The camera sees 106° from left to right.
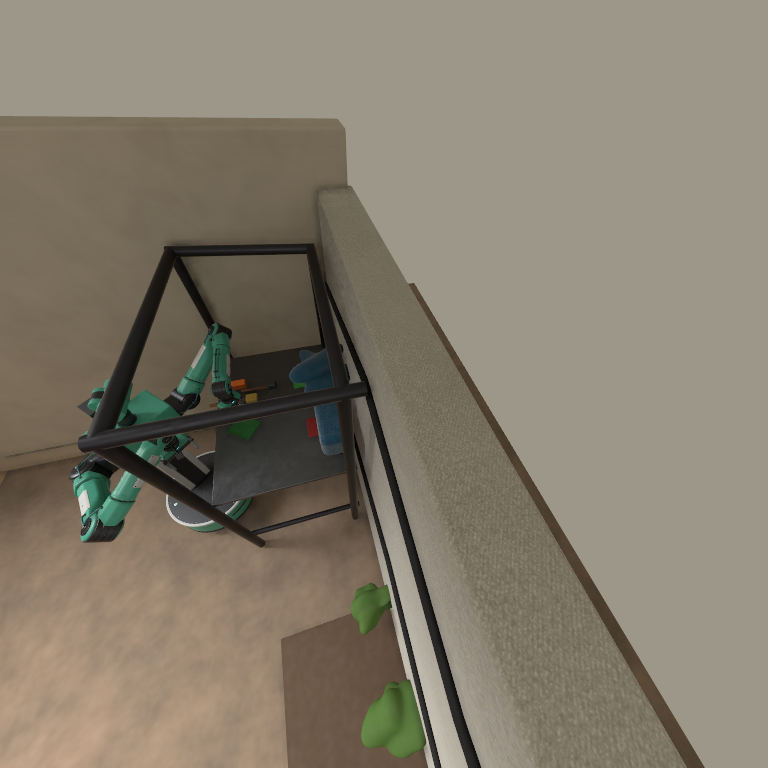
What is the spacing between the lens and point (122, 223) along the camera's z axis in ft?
4.542

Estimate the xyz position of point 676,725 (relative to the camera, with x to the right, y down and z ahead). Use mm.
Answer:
(1765, 2061, 1737)

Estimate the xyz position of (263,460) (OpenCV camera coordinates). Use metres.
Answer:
(-0.670, 0.425, 1.601)

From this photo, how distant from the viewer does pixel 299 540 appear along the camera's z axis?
2228mm

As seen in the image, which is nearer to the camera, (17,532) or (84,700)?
(84,700)

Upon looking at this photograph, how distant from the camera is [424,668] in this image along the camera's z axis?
106.6 centimetres

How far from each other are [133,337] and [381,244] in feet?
3.317

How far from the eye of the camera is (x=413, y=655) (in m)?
1.273

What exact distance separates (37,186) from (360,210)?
1.354 metres

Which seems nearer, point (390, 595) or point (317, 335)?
point (390, 595)

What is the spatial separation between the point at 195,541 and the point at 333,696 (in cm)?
139.5

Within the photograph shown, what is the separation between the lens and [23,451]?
2.336 metres

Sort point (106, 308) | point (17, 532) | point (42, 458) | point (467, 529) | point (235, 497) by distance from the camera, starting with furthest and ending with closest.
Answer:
point (42, 458)
point (17, 532)
point (106, 308)
point (235, 497)
point (467, 529)

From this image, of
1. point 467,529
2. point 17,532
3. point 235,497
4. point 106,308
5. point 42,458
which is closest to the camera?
point 467,529

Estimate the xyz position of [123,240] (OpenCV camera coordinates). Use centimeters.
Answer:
(-130.1, -71.6, 143.7)

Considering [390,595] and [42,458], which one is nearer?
[390,595]

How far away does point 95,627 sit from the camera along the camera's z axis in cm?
186.2

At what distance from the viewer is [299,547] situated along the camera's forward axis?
220.0cm

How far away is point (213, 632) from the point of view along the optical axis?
187.9 centimetres

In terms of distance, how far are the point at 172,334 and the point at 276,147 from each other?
4.323ft

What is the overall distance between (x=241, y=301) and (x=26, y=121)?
1.005 m

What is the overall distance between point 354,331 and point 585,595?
3.243 feet

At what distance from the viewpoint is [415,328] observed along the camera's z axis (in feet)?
2.887
